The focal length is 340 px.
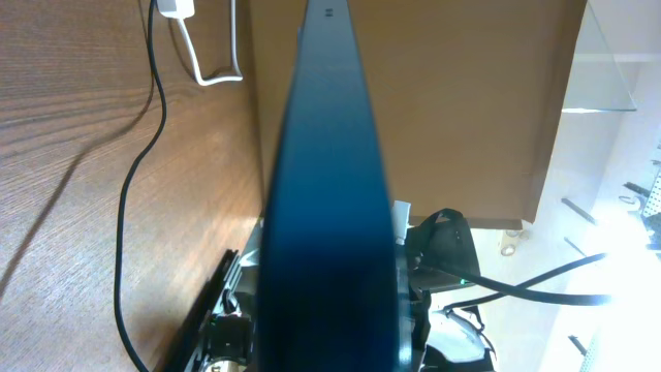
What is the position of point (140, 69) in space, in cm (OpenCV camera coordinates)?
(-21.6, -13.3, 37.7)

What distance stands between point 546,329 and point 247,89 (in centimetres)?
350.1

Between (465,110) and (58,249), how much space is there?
2.807ft

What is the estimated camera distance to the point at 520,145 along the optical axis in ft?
2.918

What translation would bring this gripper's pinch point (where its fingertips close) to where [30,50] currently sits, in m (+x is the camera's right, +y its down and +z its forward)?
(-0.220, -0.134, 0.149)

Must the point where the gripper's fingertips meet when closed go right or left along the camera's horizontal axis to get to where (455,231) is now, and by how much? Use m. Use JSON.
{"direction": "right", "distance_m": 0.109}

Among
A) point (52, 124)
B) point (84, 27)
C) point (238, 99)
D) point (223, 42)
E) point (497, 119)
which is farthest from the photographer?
point (497, 119)

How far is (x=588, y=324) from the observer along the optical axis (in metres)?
2.740

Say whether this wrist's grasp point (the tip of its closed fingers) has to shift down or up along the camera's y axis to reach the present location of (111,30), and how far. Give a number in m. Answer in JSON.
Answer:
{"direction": "up", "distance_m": 0.189}

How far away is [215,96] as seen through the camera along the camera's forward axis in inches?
23.79

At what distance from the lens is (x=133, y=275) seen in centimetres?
36.8

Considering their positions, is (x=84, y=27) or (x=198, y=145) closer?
(x=84, y=27)

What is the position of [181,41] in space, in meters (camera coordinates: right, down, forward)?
(-0.211, -0.204, 0.469)

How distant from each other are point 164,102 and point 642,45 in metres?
2.997

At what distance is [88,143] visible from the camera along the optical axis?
0.300 m

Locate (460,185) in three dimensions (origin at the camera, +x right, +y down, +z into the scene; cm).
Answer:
(36.1, -0.4, 93.8)

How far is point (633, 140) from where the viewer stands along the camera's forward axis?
7.799 feet

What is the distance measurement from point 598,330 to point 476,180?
2.739 meters

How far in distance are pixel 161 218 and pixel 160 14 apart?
256 millimetres

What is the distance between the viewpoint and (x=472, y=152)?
0.902 metres

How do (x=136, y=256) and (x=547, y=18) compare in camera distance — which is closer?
(x=136, y=256)

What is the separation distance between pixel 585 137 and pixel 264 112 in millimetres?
2546

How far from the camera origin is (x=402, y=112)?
86.8 cm

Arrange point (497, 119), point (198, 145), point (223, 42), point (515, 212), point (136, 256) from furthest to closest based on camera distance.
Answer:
point (515, 212) → point (497, 119) → point (223, 42) → point (198, 145) → point (136, 256)

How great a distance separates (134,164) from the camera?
0.367 m

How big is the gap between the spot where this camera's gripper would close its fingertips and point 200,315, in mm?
534

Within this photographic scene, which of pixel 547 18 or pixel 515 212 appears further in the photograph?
pixel 515 212
